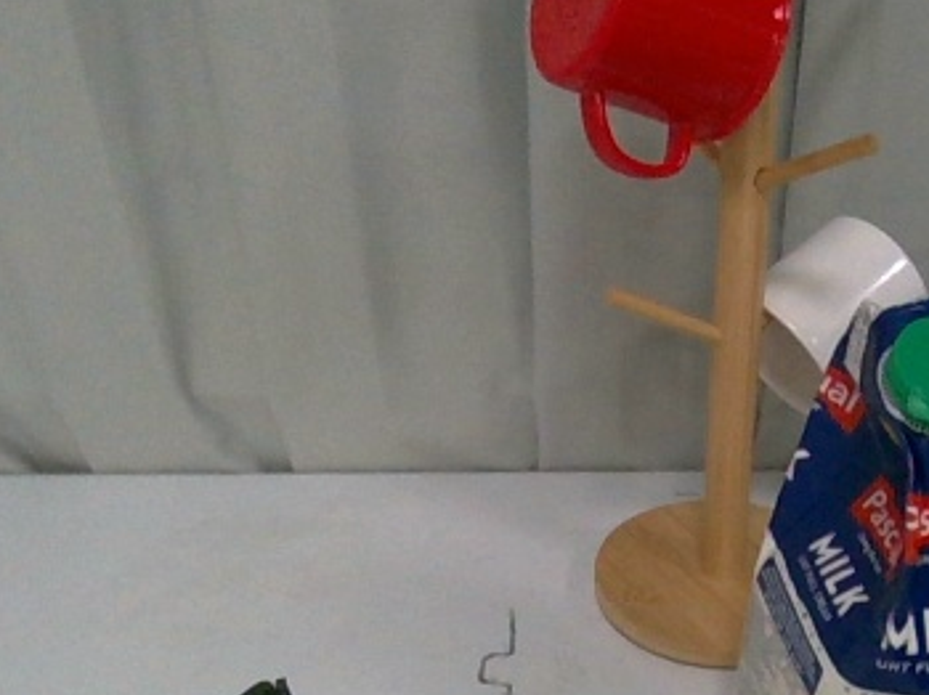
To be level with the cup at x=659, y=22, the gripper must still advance 0.294 m.
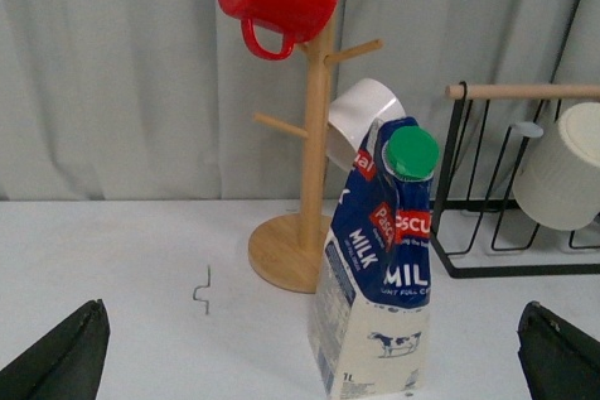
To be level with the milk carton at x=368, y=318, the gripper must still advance 0.159 m.
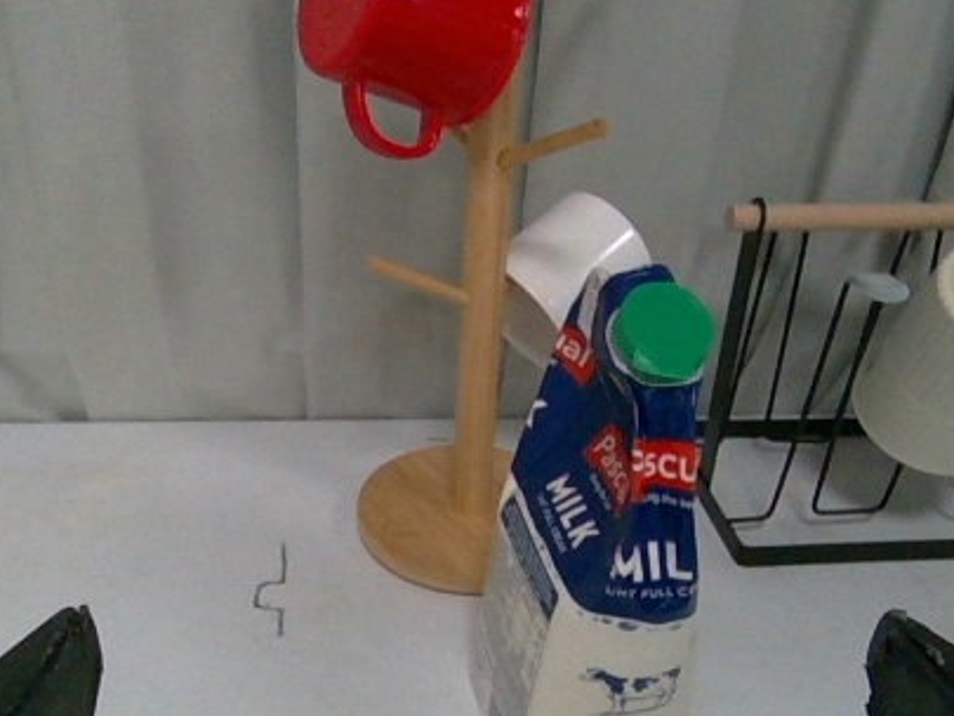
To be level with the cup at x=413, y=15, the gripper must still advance 0.293 m.
